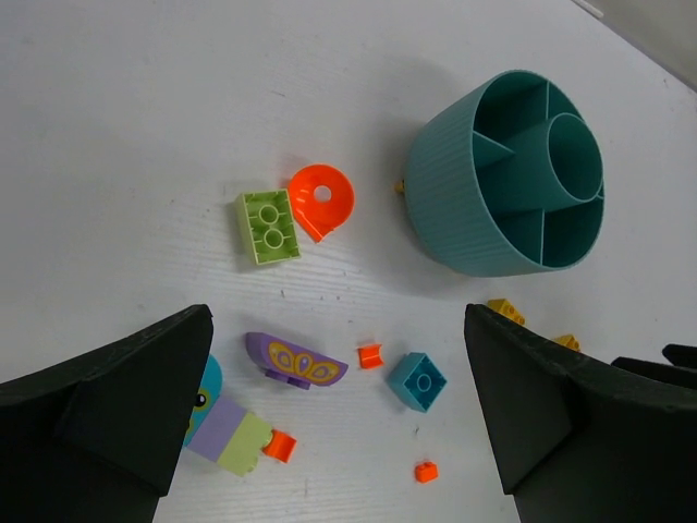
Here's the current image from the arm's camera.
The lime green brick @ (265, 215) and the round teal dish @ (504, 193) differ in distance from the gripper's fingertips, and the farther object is the round teal dish.
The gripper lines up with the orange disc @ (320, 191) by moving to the left.
